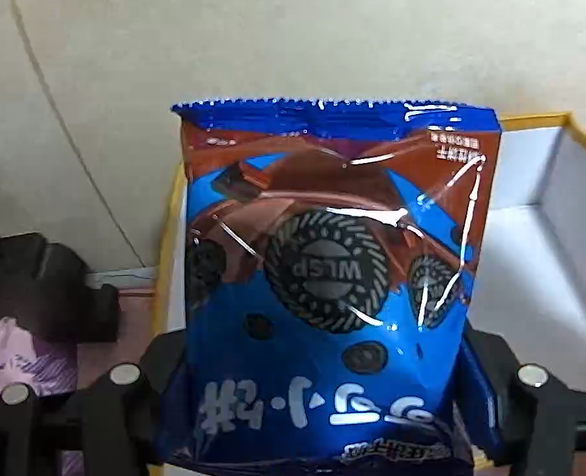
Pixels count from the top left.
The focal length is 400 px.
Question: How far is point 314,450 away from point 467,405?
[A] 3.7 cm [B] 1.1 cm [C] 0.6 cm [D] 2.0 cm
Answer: A

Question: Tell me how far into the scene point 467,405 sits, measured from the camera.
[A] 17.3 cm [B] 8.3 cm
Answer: B

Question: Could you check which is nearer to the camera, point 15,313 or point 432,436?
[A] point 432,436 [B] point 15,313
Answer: A

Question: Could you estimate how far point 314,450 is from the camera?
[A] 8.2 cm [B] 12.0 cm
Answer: A

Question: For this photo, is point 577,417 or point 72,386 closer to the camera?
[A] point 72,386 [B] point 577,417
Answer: B

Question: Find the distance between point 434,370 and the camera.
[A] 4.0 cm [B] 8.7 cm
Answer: B

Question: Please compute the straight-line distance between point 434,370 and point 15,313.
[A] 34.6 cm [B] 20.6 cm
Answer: A

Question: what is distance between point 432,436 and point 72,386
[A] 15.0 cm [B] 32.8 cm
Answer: B

